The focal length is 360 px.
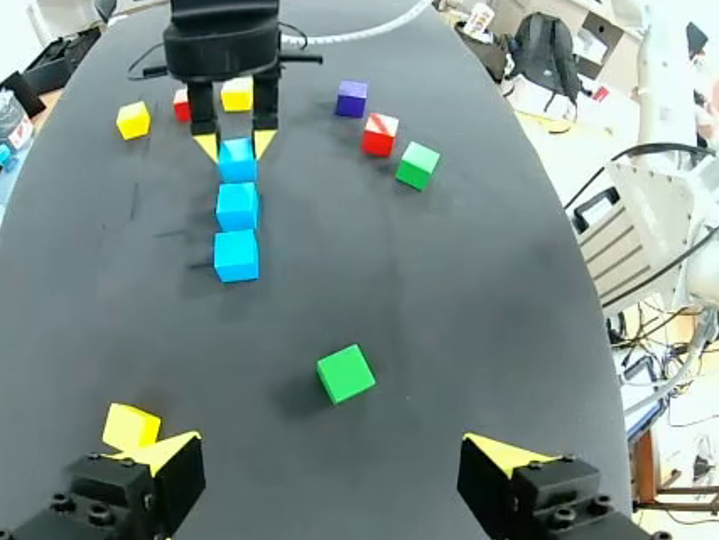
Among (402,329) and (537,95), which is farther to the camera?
(537,95)

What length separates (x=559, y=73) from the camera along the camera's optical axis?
1.445m

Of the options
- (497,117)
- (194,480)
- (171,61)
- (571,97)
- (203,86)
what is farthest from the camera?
(571,97)

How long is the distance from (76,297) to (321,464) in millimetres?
260

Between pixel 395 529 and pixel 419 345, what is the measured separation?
5.66 inches

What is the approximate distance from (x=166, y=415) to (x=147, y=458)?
182 mm

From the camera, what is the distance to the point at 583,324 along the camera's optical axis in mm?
301

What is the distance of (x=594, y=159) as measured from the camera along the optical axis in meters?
1.644

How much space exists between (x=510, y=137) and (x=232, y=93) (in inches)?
13.28

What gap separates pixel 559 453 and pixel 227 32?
0.391m

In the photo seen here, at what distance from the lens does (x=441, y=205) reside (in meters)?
0.336

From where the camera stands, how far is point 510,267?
31.6cm

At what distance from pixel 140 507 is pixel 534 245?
36.8cm

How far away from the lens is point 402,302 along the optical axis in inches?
11.22

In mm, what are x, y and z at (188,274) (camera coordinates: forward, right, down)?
(272, -142, 1)

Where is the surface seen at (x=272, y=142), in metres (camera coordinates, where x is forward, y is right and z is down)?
(0.347, -0.088, -0.135)

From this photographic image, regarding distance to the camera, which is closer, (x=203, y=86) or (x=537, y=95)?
(x=203, y=86)

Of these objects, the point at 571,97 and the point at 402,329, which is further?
the point at 571,97

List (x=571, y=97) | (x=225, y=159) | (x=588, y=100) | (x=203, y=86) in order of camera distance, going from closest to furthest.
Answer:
(x=203, y=86) → (x=225, y=159) → (x=571, y=97) → (x=588, y=100)

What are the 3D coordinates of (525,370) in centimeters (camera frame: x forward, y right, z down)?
(27.3, 14.5, 8.2)

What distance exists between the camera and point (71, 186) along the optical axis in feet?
0.984

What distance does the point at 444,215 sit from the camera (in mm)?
331

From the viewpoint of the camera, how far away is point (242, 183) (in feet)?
1.017
